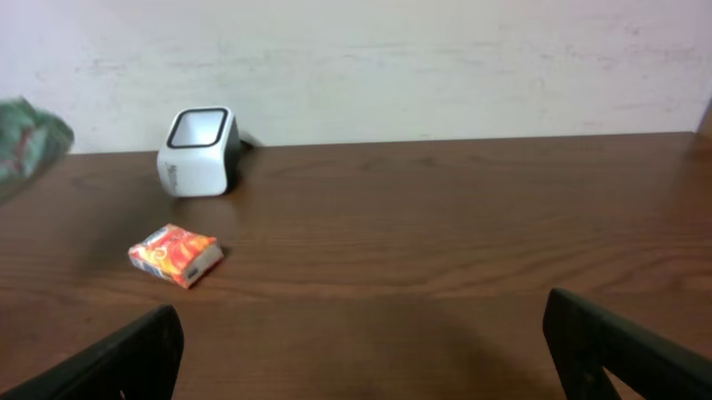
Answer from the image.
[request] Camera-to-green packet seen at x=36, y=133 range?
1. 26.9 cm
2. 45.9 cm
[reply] 1
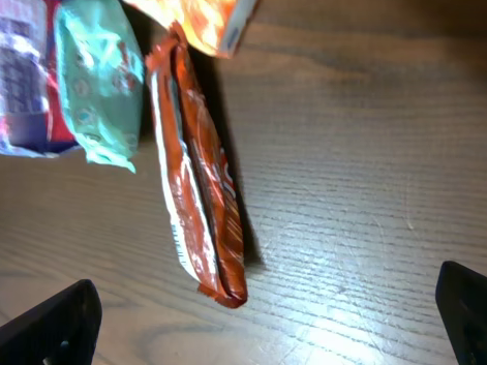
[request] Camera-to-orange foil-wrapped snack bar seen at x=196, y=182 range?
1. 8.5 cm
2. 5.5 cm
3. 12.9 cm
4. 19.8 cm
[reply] 4
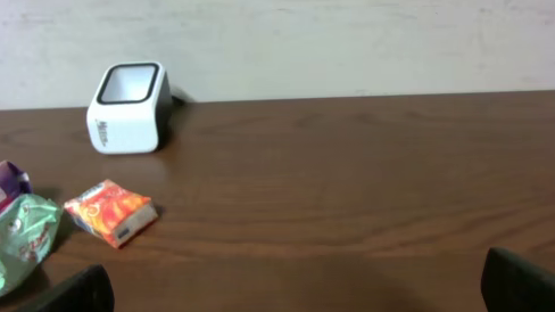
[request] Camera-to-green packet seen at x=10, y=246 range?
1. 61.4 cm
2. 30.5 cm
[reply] 2
